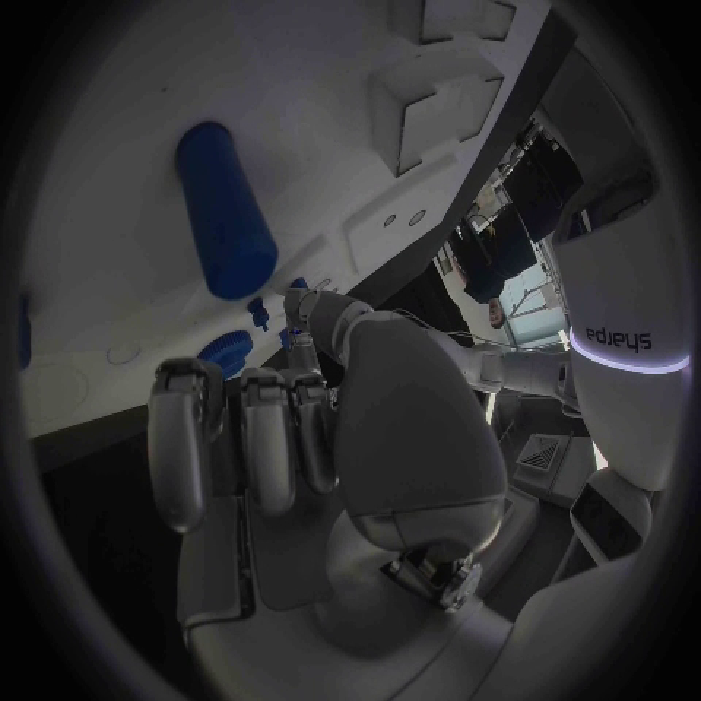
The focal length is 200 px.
the point at 323,189 depth estimate: 0.094 metres.
the point at 310,253 depth estimate: 0.133 metres.
the point at 409,145 depth estimate: 0.070 metres.
the point at 359,231 depth estimate: 0.145 metres.
the point at 298,202 depth estimate: 0.092 metres.
the point at 275,231 depth estimate: 0.100 metres.
